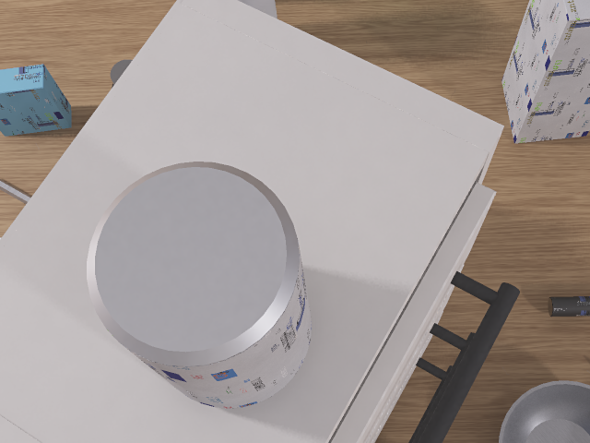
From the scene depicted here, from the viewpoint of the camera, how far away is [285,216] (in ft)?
0.924

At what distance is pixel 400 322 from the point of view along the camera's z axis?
39.4 cm

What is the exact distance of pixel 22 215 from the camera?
15.98 inches

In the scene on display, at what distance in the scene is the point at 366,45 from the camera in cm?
87.5

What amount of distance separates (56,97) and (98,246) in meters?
0.584

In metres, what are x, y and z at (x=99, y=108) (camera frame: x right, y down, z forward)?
(-0.103, -0.059, 0.425)

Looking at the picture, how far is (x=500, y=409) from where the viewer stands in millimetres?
734

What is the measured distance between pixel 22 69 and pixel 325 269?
0.520 metres

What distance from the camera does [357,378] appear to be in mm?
367

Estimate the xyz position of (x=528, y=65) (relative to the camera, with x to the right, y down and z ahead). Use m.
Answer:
(0.213, -0.142, 0.743)

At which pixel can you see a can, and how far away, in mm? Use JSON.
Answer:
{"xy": [204, 282], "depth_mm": 272}

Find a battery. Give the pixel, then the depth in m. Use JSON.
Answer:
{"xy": [586, 305], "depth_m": 0.744}

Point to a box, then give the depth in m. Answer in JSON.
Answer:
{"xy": [571, 63], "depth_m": 0.684}

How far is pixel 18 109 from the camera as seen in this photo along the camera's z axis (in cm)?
81.4

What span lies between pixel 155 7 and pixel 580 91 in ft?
1.527

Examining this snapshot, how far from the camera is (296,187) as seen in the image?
0.402 m

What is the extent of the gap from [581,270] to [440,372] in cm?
19.7
